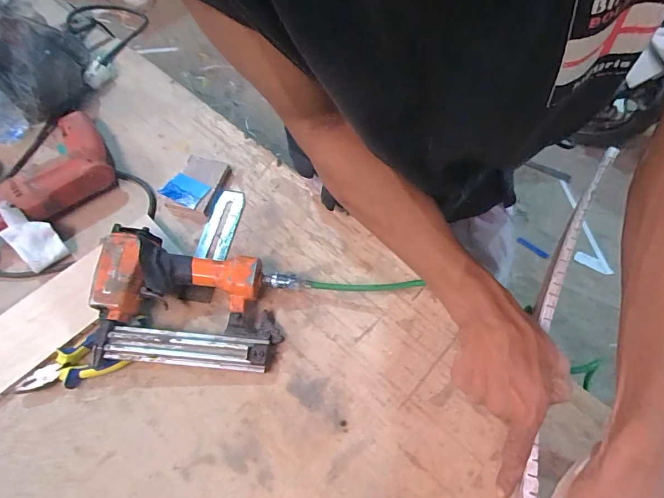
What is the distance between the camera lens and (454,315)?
37.8 cm

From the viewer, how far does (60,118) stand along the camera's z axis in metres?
0.659

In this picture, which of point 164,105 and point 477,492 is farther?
point 164,105

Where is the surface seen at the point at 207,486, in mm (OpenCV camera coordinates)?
(-135, 258, 440)

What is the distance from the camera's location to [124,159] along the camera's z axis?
63.6 centimetres

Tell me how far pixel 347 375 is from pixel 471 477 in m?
0.171

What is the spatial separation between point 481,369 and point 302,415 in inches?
8.57

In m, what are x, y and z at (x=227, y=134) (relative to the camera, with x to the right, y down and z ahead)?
(-0.171, -0.188, 0.663)

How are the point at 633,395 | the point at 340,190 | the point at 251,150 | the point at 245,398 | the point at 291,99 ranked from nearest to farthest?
the point at 633,395 < the point at 291,99 < the point at 340,190 < the point at 245,398 < the point at 251,150

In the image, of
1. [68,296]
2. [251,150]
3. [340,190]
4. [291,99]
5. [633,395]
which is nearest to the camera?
[633,395]

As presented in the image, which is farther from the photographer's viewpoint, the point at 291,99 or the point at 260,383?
the point at 260,383

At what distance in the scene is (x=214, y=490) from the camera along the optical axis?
17.24 inches

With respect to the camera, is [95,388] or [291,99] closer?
[291,99]

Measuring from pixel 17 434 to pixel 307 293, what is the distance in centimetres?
36.5

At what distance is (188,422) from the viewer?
1.551 feet

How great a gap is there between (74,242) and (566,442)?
0.689 metres

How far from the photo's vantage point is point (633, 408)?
27.2 centimetres

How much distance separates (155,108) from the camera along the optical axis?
69.8 centimetres

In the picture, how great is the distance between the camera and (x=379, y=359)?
0.491 metres

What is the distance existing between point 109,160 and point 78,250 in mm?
144

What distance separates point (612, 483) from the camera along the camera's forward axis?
0.873 feet

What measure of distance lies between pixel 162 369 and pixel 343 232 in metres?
0.293

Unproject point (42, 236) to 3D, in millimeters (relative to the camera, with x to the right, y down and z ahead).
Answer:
(-389, -17, 556)
